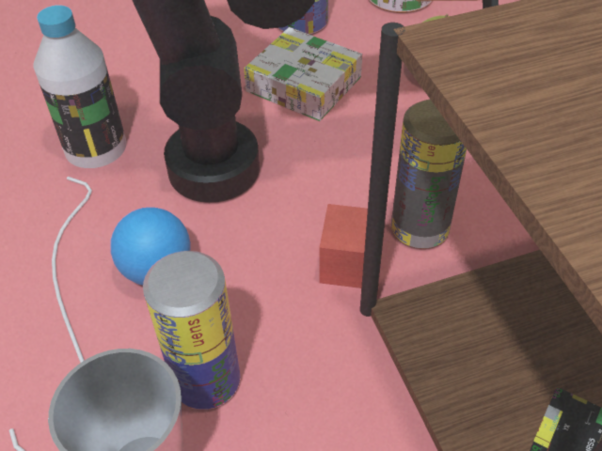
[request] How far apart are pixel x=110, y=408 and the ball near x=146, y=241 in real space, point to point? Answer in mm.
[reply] 141 millimetres
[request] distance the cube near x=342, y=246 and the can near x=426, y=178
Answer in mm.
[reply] 87 millimetres
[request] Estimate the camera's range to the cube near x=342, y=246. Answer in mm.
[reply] 599 millimetres
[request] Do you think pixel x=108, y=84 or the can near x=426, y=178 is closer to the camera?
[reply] The can near x=426, y=178
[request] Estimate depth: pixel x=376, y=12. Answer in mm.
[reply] 903 millimetres
